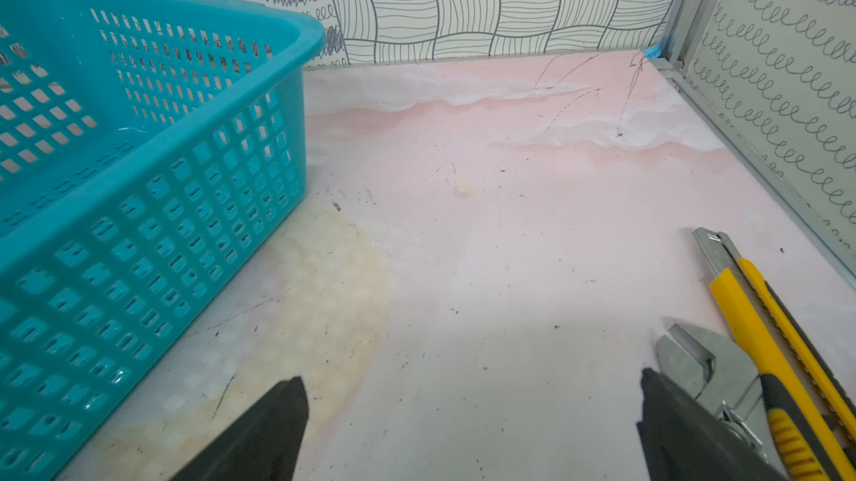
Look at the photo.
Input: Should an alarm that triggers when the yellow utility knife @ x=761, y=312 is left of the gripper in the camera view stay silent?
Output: yes
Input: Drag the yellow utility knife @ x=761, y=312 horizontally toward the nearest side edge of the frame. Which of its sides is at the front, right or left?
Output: right
